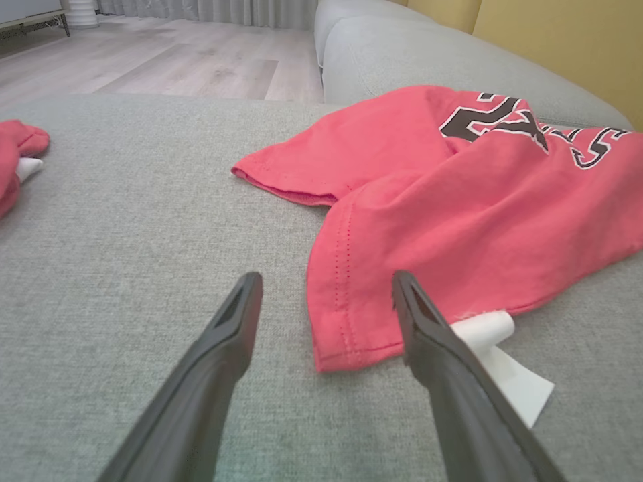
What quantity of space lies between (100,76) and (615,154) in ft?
6.542

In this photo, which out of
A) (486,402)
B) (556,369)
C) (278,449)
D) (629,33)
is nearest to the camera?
(486,402)

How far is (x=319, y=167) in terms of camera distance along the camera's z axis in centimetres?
21.6

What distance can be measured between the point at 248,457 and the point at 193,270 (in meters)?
0.086

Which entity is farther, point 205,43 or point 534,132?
point 205,43

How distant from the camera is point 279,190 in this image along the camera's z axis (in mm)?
206

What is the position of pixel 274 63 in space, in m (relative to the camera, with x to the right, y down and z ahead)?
(-0.289, -1.093, 2.059)

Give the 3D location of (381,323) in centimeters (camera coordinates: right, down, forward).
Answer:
(2.5, 3.4, 13.6)

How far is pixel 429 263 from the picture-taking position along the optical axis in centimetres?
14.7

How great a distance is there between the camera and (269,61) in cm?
210.4

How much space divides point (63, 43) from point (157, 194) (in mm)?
2681

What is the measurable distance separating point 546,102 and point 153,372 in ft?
2.372

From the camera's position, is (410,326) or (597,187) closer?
(410,326)

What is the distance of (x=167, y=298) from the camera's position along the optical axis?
0.144 metres

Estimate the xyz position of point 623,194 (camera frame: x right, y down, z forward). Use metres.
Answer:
(0.189, -0.029, 0.198)

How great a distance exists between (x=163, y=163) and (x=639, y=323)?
0.950 feet

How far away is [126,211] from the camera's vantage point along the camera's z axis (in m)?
0.185

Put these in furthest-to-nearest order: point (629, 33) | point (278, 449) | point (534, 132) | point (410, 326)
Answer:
1. point (629, 33)
2. point (534, 132)
3. point (278, 449)
4. point (410, 326)

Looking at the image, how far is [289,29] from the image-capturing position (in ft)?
10.187

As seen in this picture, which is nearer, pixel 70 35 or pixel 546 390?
pixel 546 390

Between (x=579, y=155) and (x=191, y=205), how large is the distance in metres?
0.277

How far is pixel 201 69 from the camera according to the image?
183.0 cm

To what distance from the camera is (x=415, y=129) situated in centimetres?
25.2
